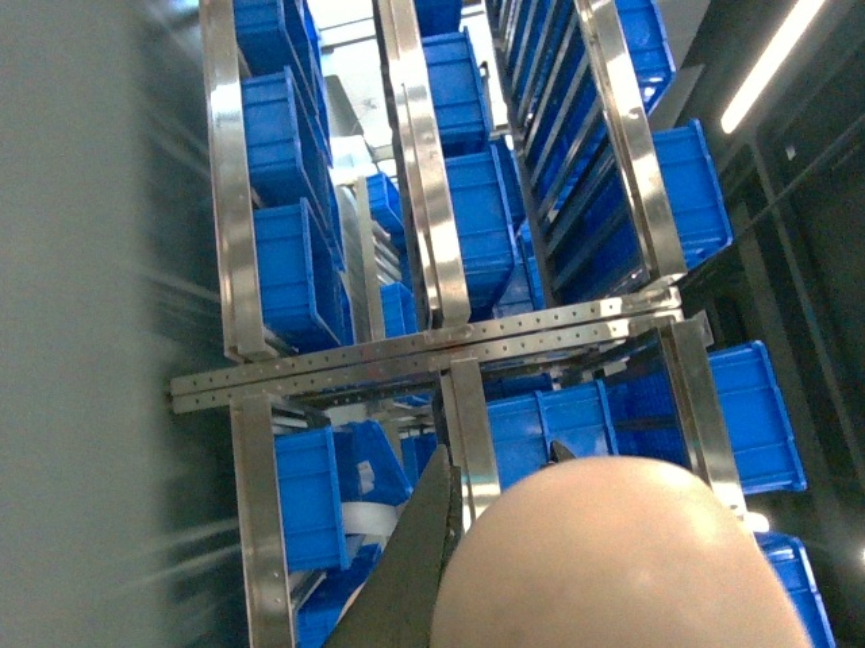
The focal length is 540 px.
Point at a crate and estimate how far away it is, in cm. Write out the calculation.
Pixel: (307, 478)
Opposite edges: (302, 432), (319, 569)
Size in pixels = √((319 − 302)² + (569 − 432)²) = 138 px
True size ≈ 33.3 cm
Distance from the camera = focal length × true size / size in pixels = 540 × 33.3 / 138 = 130.3 cm
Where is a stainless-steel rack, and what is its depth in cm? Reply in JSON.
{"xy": [493, 351], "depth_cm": 148.3}
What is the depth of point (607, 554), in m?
0.068
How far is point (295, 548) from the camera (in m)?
1.327
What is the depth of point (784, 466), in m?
1.280
